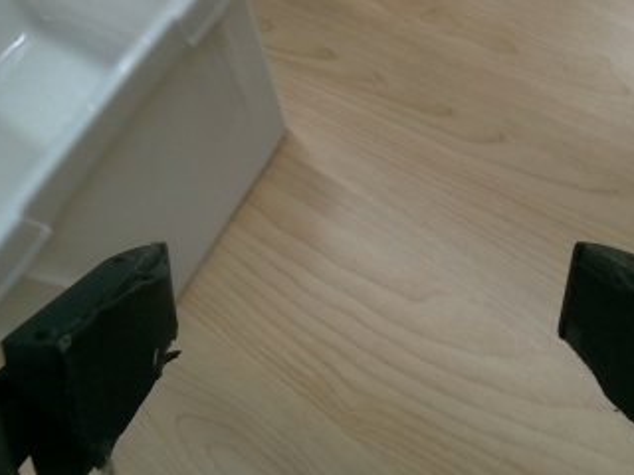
Query: How far away from the viewer does point <436, 402> sit?
[1] 20 centimetres [2] 10 centimetres
Result: 1
Query: How distant is point <351, 54> from point <189, 92>?
[1] 8 centimetres [2] 15 centimetres
Result: 2
Query: Does point <189, 92> fall at a range of less than 30 centimetres from the camera?
[1] Yes [2] No
Result: 1
Query: From point <167, 52>, how far is point <335, 303>?
[1] 7 centimetres [2] 29 centimetres [3] 3 centimetres [4] 14 centimetres
Result: 4
Query: Does the gap between the lens and point <335, 303> exceed 14 centimetres?
[1] No [2] Yes
Result: 2
Query: What's the range from the camera to point <179, 64>?
[1] 8 centimetres [2] 25 centimetres [3] 15 centimetres
Result: 3
Query: I'm trying to figure out how much farther back point <351, 54> is than point <167, 52>. Any idea?
[1] 14 centimetres [2] 2 centimetres [3] 8 centimetres [4] 4 centimetres
Result: 1
Query: Guess how far point <4, 82> is from the lens.
[1] 64 centimetres [2] 30 centimetres
Result: 2
